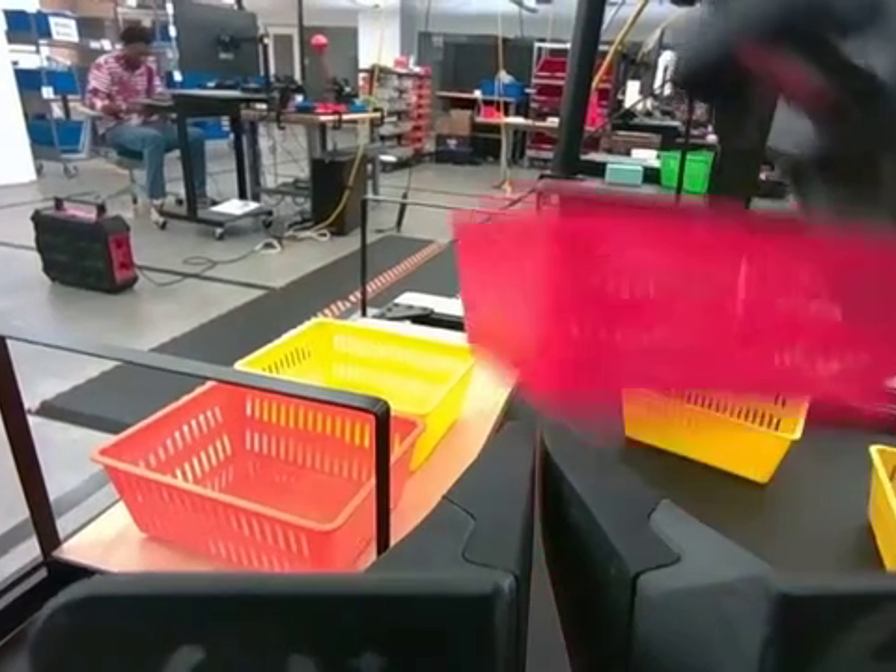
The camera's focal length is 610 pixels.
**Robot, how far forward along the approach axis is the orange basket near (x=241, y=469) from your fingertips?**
Around 26.8 cm

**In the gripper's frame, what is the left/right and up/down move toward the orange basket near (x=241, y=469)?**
Left by 17.8 cm and down by 17.2 cm

